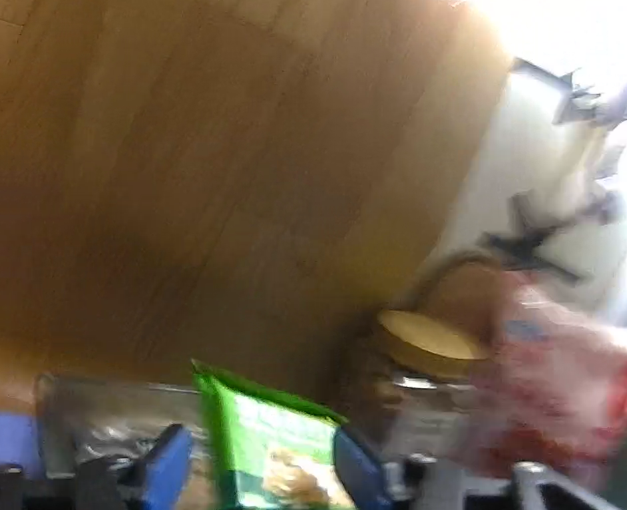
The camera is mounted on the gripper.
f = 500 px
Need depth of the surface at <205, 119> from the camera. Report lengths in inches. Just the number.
11.5
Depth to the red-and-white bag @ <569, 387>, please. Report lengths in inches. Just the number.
16.8
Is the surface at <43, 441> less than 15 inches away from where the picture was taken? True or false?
True
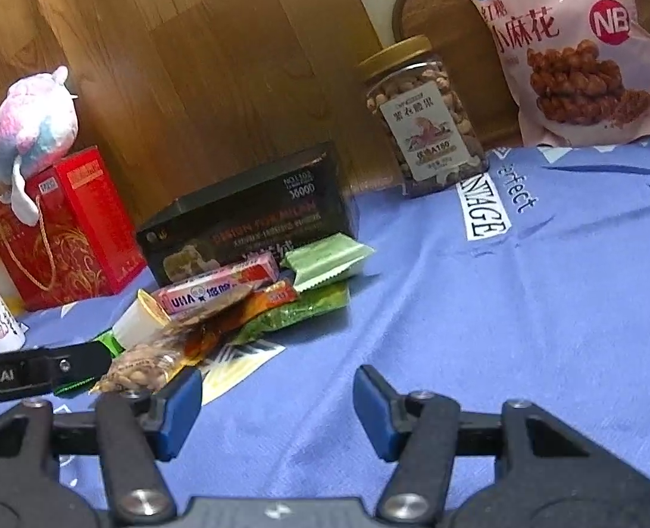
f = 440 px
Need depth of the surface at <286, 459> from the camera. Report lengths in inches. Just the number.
7.2
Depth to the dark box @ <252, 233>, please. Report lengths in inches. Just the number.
14.8
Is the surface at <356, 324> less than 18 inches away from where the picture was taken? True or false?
True
